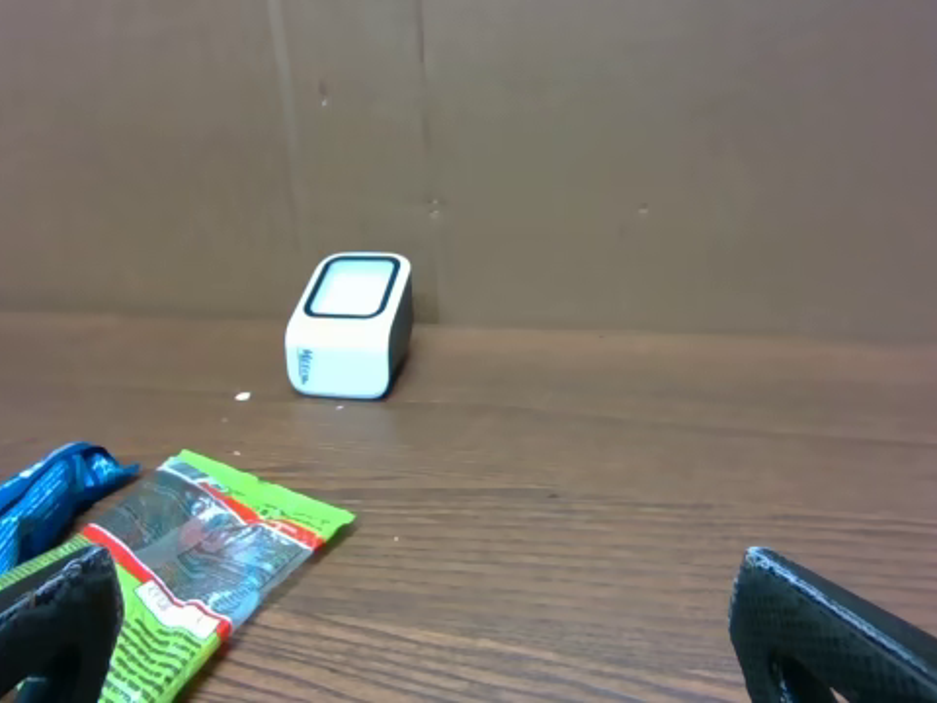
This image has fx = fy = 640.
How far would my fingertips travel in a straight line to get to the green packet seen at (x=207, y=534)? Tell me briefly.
300 millimetres away.
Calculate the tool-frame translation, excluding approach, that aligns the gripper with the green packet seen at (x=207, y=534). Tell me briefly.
Shift 123 millimetres left and 174 millimetres down.
